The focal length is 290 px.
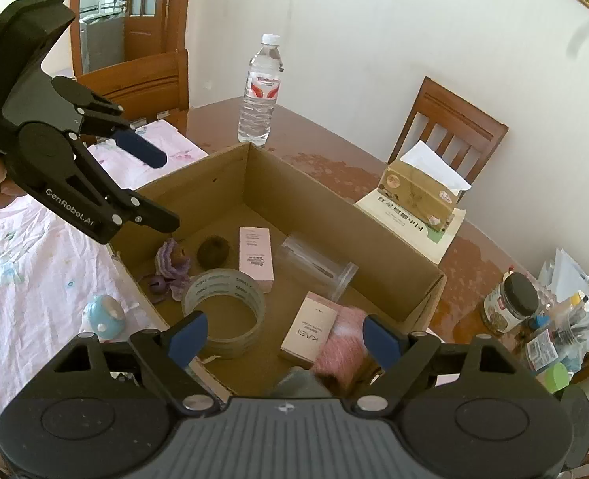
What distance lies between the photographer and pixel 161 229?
19.8 centimetres

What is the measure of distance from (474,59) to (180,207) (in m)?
1.137

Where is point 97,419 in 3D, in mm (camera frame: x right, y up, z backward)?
(-38, -35, -40)

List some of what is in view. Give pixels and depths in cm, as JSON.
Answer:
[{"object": "tape roll", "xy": [225, 314], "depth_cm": 30.9}]

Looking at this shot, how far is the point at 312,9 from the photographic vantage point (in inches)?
42.74

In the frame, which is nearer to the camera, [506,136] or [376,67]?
[506,136]

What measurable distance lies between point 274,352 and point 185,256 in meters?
0.151

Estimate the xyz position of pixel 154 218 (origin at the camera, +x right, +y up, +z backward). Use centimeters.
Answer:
(-9.6, 1.5, -18.8)

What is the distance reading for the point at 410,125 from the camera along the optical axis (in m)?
1.080

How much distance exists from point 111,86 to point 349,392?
72.6 cm

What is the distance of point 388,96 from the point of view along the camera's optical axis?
3.685ft

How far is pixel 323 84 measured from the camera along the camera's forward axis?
1292 millimetres

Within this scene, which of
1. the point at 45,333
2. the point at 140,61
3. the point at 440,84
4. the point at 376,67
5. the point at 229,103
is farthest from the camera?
the point at 376,67

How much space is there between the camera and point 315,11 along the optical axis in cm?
108.6

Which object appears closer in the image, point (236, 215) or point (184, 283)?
point (184, 283)

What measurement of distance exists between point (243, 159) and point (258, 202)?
67 mm

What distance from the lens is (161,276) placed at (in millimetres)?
308

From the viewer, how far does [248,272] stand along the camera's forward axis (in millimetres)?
320
